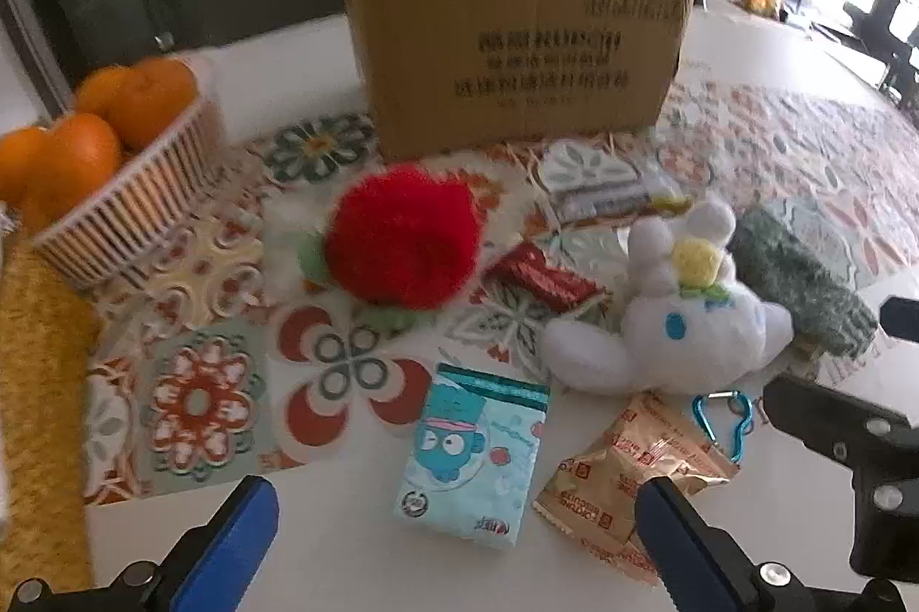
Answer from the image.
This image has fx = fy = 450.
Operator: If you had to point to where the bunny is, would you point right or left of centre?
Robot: Right
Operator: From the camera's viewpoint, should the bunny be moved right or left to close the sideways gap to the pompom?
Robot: Left
